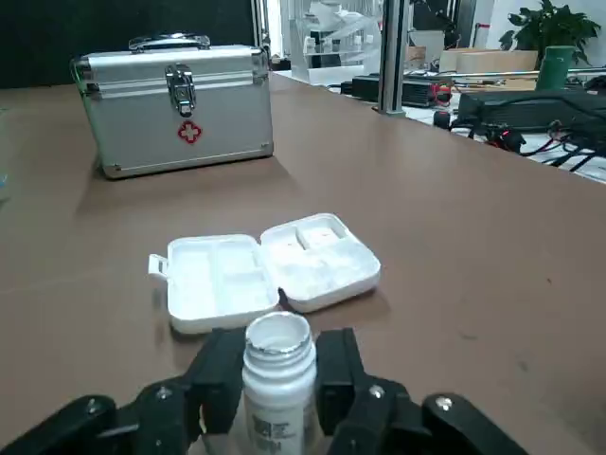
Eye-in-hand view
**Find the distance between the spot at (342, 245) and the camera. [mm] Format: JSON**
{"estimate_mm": 302}

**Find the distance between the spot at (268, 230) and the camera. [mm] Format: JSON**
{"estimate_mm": 338}

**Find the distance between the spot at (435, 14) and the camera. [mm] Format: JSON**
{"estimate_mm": 1533}

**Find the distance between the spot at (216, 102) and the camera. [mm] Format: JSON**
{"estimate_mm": 513}

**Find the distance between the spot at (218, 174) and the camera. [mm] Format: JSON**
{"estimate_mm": 527}

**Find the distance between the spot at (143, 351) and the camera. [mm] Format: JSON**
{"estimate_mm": 239}

